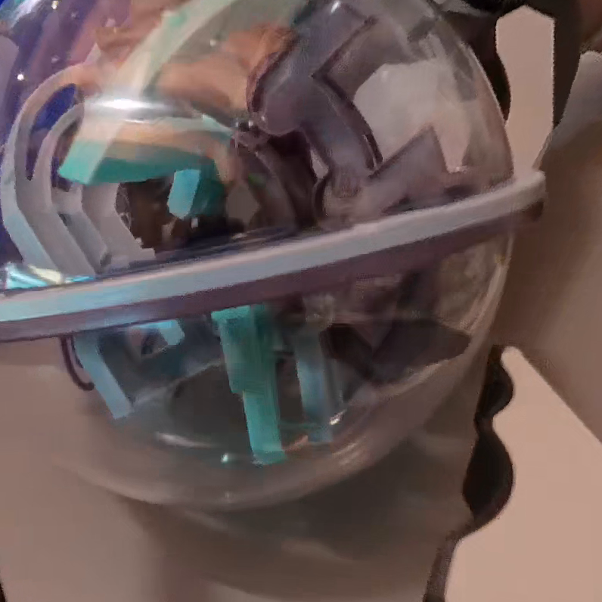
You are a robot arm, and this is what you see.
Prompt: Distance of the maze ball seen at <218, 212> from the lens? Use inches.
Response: approximately 4.7 inches

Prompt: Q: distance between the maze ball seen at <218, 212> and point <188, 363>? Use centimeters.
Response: approximately 3.0 centimeters

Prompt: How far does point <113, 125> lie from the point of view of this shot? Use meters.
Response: approximately 0.119 meters

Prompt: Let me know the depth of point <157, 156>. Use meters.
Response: approximately 0.118 meters

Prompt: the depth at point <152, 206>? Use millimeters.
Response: approximately 117 millimeters

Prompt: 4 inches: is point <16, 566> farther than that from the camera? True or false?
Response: true

